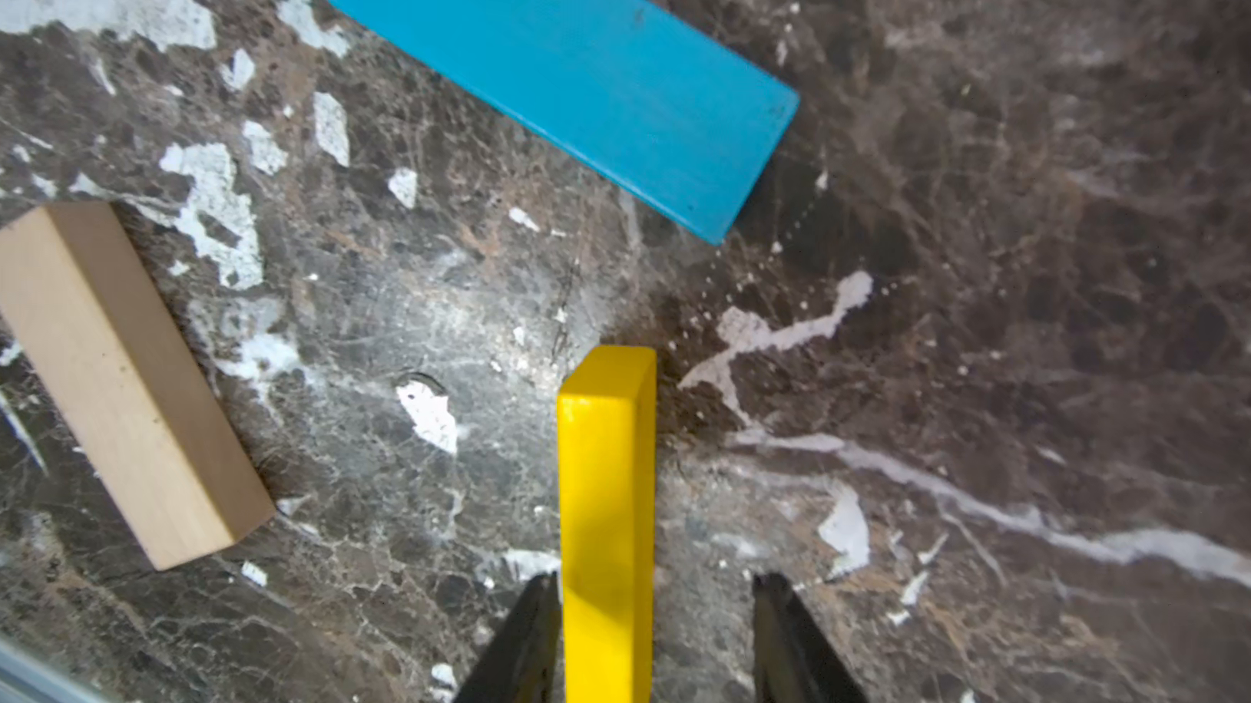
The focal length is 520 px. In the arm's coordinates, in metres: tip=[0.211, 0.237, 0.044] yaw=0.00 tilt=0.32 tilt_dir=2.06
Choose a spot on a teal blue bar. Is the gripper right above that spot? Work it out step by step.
Teal blue bar: at (558, 57)
Where the gripper would land: (677, 500)
Gap right in the image ≈ -0.021 m
Gap up in the image ≈ 0.093 m
Image right, in the arm's axes = (cos(yaw), sin(yaw)) = (cos(0.00), sin(0.00)) = (1.000, 0.000)
Image up, in the arm's axes = (-sin(yaw), cos(yaw)) = (0.000, 1.000)
Move = gap right · image right + gap up · image up = -0.021 · (1.000, 0.000) + 0.093 · (0.000, 1.000) = (-0.021, 0.093) m
Target = tip + move = (0.211, 0.237) + (-0.021, 0.093) = (0.190, 0.330) m
Length of the move = √((-0.021)² + 0.093²) = 0.095 m
Lined up (within 0.02 m)? 0.095 ≥ 0.02, so no
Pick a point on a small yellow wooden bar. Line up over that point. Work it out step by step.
Small yellow wooden bar: at (607, 486)
Where the gripper would land: (677, 500)
Gap right in the image ≈ -0.010 m
Gap up in the image ≈ 0.019 m
Image right, in the arm's axes = (cos(yaw), sin(yaw)) = (cos(0.00), sin(0.00)) = (1.000, 0.000)
Image up, in the arm's axes = (-sin(yaw), cos(yaw)) = (0.000, 1.000)
Move = gap right · image right + gap up · image up = -0.010 · (1.000, 0.000) + 0.019 · (0.000, 1.000) = (-0.010, 0.019) m
Target = tip + move = (0.211, 0.237) + (-0.010, 0.019) = (0.201, 0.256) m
Length of the move = √((-0.010)² + 0.019²) = 0.021 m
Lined up already (within 0.02 m)? 0.021 ≥ 0.02, so no
